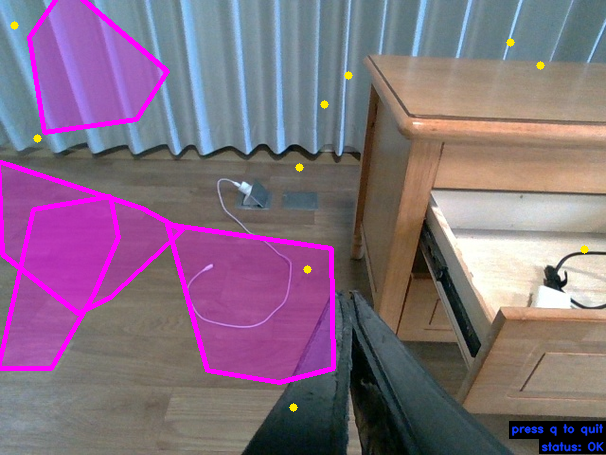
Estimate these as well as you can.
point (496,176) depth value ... 0.47 m
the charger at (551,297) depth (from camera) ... 0.45 m
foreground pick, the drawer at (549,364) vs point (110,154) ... the drawer at (549,364)
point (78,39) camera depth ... 1.32 m
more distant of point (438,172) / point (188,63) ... point (188,63)
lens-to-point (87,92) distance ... 1.43 m
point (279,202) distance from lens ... 1.31 m
